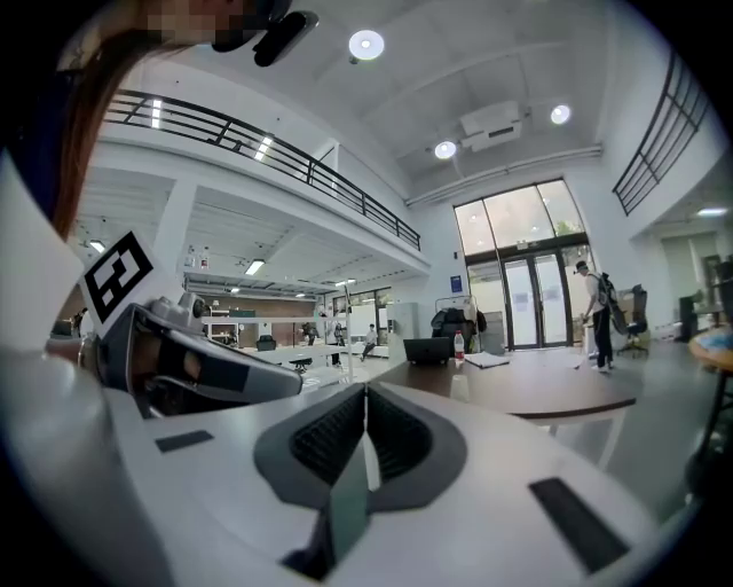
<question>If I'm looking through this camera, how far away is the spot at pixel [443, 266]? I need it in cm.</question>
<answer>456.9</answer>
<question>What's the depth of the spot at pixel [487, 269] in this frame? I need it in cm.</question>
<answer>409.6</answer>
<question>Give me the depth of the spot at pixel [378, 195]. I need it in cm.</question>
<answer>390.2</answer>
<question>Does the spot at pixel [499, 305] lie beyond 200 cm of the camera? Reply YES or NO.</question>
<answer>YES</answer>
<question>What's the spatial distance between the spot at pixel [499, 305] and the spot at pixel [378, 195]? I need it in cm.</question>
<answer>416.8</answer>
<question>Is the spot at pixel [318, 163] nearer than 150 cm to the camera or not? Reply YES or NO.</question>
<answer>NO</answer>
